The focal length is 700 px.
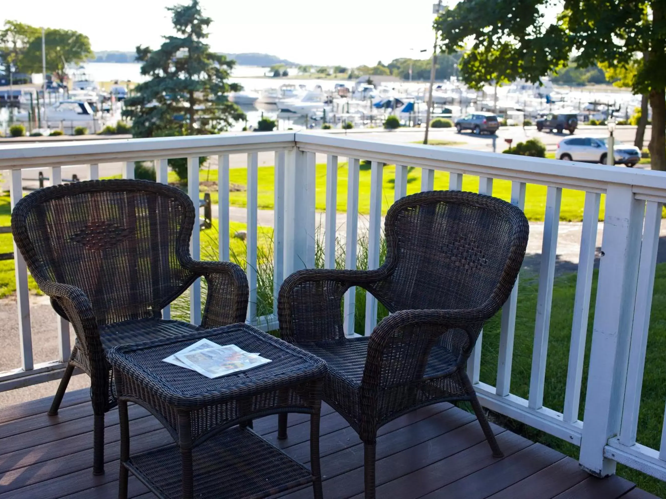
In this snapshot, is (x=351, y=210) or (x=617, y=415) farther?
(x=351, y=210)

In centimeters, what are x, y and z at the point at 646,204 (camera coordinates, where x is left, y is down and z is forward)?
(-98, -14, 218)

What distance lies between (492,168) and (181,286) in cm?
130

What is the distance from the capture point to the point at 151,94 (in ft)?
68.4

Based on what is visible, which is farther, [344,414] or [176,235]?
[176,235]

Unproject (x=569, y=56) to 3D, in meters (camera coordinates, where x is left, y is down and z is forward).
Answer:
(-4.02, -3.28, 11.88)

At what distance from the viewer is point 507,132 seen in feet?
128

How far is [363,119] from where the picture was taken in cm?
4763

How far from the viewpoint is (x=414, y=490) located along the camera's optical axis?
2.28 m

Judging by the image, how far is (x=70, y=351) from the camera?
3031 mm

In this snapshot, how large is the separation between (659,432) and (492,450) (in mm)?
1509

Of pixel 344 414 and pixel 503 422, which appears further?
pixel 503 422

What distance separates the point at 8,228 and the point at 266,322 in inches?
94.3

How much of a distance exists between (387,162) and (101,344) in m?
1.38

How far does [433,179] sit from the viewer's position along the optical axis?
2.91 meters

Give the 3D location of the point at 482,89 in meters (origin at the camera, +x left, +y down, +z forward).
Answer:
(-3.01, -3.23, 14.09)

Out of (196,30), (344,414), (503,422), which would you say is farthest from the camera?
(196,30)

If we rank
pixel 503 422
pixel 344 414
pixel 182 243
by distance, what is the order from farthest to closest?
1. pixel 503 422
2. pixel 182 243
3. pixel 344 414

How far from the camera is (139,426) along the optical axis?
269cm

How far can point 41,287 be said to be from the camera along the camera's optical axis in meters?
2.39

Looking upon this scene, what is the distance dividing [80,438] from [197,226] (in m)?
1.05

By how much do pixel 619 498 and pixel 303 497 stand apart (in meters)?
1.02

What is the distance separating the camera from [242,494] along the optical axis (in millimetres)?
2022
